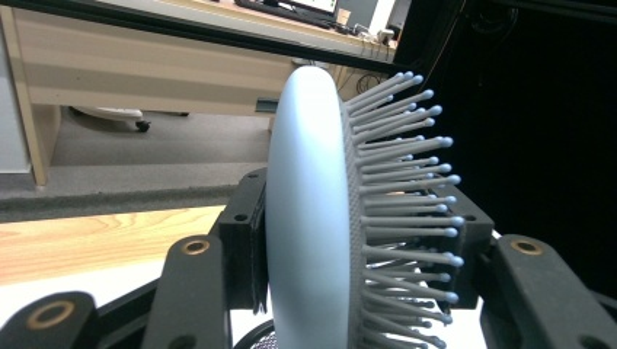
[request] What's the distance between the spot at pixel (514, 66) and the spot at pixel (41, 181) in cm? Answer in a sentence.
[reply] The distance is about 180.4cm.
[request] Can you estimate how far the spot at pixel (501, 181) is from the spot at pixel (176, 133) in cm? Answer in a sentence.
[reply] The distance is about 161.2cm.
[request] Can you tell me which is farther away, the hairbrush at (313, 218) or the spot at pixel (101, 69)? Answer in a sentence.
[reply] I think the spot at pixel (101, 69).
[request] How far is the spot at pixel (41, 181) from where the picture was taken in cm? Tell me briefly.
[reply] Close to 115.6cm.
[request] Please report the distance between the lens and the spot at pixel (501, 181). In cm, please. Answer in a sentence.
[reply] The depth is 123.4cm.
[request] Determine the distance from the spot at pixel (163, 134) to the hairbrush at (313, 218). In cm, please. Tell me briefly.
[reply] About 184.6cm.
